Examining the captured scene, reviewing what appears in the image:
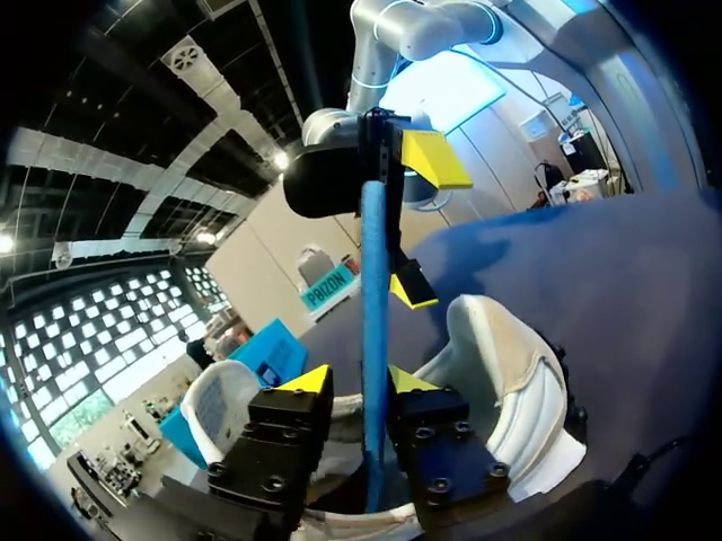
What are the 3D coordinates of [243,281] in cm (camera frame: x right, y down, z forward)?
(-130.6, 5.6, 247.2)

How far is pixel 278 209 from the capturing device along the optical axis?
7.383ft

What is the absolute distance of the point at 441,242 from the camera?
731mm

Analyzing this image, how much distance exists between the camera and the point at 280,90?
13.447ft

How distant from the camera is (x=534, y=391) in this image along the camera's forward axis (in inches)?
2.39

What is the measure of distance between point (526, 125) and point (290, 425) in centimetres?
322.5

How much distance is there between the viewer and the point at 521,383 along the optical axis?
62mm

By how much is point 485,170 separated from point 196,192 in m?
6.544

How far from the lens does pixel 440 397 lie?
0.253 ft

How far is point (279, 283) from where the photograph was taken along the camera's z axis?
2452 millimetres

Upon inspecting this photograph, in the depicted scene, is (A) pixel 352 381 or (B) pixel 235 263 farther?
(B) pixel 235 263

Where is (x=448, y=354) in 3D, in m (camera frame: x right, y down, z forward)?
(0.048, 0.042, 0.117)

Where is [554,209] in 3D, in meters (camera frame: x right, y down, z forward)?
(0.372, -0.128, 0.328)

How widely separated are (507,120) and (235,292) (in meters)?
3.834

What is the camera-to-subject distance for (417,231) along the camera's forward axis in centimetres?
213.7

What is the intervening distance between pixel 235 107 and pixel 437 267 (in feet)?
17.860

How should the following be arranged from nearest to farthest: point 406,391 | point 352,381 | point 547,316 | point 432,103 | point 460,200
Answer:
1. point 406,391
2. point 547,316
3. point 352,381
4. point 432,103
5. point 460,200

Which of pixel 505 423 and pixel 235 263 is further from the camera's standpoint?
pixel 235 263

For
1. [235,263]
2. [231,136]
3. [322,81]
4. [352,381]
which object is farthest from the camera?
[231,136]

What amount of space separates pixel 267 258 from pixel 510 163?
110.97 inches

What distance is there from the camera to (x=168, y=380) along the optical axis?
486.5 centimetres

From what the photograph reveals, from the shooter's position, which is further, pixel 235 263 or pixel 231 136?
pixel 231 136

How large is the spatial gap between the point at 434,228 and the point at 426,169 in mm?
2154
